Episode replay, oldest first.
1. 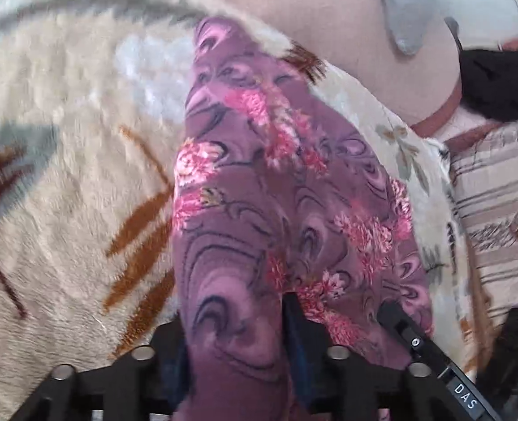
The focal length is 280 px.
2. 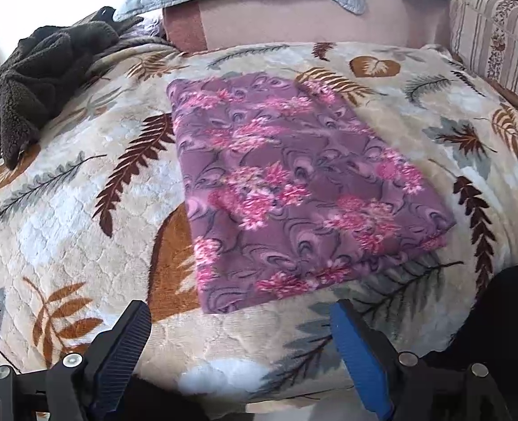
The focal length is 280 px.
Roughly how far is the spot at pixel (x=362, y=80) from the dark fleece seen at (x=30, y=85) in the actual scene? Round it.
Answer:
The spot at pixel (x=362, y=80) and the dark fleece seen at (x=30, y=85) are 60 cm apart.
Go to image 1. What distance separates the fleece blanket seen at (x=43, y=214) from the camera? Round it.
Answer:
Measured from the camera, the fleece blanket seen at (x=43, y=214) is 9 cm away.
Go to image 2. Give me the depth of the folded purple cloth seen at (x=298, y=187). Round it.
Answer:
The distance from the camera to the folded purple cloth seen at (x=298, y=187) is 24 cm.
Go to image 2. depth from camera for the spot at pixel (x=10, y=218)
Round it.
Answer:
The camera is separated from the spot at pixel (x=10, y=218) by 23 cm.
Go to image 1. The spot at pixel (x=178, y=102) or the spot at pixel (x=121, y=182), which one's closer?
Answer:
From the camera's viewpoint, the closer of the spot at pixel (x=121, y=182) and the spot at pixel (x=178, y=102) is the spot at pixel (x=121, y=182).
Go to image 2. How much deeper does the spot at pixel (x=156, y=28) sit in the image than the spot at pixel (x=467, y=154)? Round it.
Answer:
Depth-wise, the spot at pixel (x=156, y=28) exceeds the spot at pixel (x=467, y=154) by 28 cm.
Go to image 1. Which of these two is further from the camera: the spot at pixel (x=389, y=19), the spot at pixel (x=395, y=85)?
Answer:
Between the spot at pixel (x=389, y=19) and the spot at pixel (x=395, y=85), the more distant from the lens is the spot at pixel (x=395, y=85).
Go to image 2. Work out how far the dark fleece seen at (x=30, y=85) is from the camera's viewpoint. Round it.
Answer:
The dark fleece seen at (x=30, y=85) appears at a camera distance of 32 cm.
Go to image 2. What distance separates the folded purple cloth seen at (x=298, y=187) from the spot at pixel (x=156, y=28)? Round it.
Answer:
The spot at pixel (x=156, y=28) lies at a distance from the folded purple cloth seen at (x=298, y=187) of about 66 cm.
